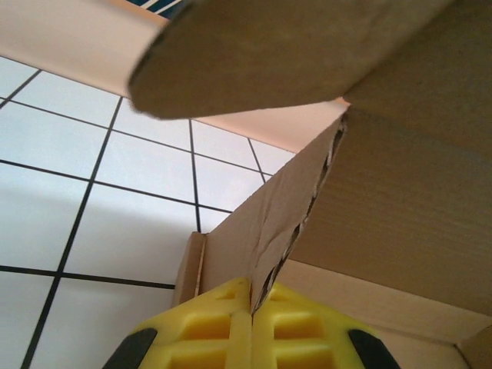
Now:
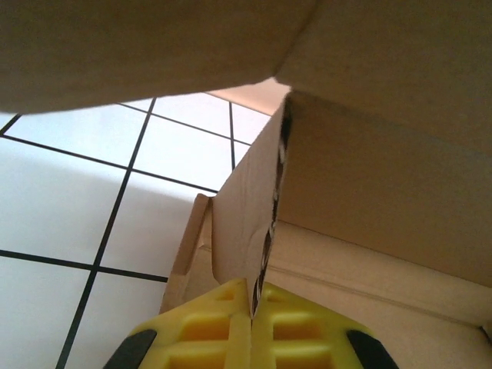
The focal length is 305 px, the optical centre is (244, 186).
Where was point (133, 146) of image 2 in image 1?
[94, 159]
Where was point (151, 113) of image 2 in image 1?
[112, 129]
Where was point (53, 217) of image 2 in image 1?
[11, 227]
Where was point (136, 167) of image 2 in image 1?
[98, 179]
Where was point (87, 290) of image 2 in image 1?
[51, 296]
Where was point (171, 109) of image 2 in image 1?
[132, 126]
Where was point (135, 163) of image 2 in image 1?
[97, 175]
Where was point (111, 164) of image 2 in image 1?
[70, 177]
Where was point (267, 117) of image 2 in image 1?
[226, 133]
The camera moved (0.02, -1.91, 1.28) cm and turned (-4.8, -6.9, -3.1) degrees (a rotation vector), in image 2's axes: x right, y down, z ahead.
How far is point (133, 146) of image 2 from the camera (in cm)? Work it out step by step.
Match in image 1: (94, 159)
Lens distortion: small
Corrected for the turn = (94, 159) rotated by (4.8, 6.9, 3.1) degrees = (138, 128)
Parallax in y = 128 − 146 = -18 px
Pixels from centre = 128 − 186 = -58 px
Depth = (focal length × move down − pixels from centre × move ahead) / parallax = (305 × (-1.91) − (-58) × 1.28) / (-18) = (-582.55 − (-74.24)) / (-18) = -508.31 / (-18) = 28.2 cm
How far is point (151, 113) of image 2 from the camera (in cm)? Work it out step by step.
Match in image 1: (112, 129)
Lens distortion: small
Corrected for the turn = (112, 129) rotated by (4.8, 6.9, 3.1) degrees = (155, 99)
Parallax in y = 99 − 113 = -14 px
Pixels from centre = 99 − 186 = -87 px
Depth = (focal length × move down − pixels from centre × move ahead) / parallax = (305 × (-1.91) − (-87) × 1.28) / (-14) = (-582.55 − (-111.36)) / (-14) = -471.19 / (-14) = 33.7 cm
